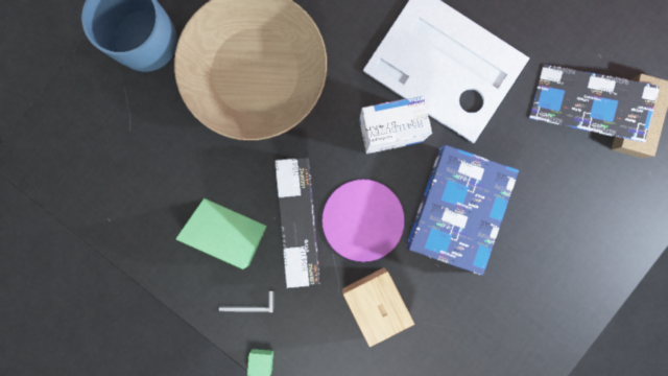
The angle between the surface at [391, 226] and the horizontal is 0°.
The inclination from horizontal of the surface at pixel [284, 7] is 54°.
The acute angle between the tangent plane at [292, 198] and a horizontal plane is 0°.
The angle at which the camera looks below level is 88°.
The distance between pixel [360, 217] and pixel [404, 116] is 149 mm.
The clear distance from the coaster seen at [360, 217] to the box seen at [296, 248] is 10 mm.
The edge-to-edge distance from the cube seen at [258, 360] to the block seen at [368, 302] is 109 mm.
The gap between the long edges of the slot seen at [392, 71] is 13 mm.
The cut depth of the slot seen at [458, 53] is 7 mm.
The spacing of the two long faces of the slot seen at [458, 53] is 23 mm.
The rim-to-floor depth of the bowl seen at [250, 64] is 40 mm.
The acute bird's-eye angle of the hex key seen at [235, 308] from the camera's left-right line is 1°.
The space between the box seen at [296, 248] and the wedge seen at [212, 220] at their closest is 22 mm.
